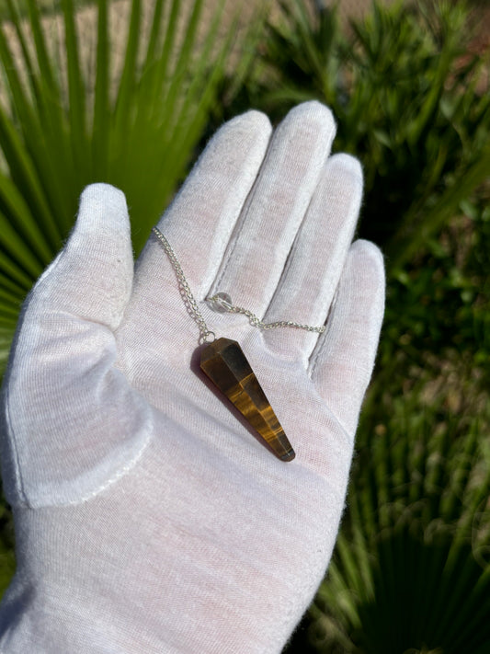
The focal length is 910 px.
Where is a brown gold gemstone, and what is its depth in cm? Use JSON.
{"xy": [245, 392], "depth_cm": 26.7}
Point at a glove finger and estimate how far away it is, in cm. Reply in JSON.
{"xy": [276, 207], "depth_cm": 29.9}
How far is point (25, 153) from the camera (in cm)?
28.3
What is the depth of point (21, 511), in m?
0.24
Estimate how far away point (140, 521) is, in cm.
24.1
